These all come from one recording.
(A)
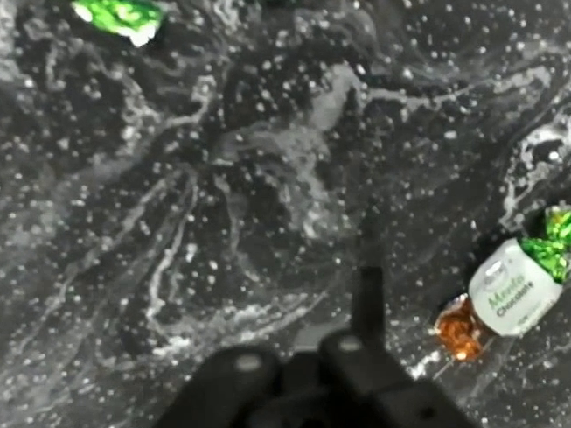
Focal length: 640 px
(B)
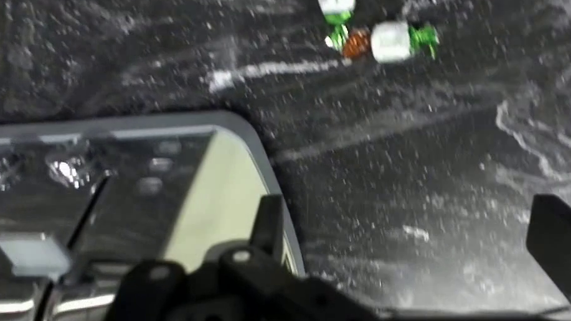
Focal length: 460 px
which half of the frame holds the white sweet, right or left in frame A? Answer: right
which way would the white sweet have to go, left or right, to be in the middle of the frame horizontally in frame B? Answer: left
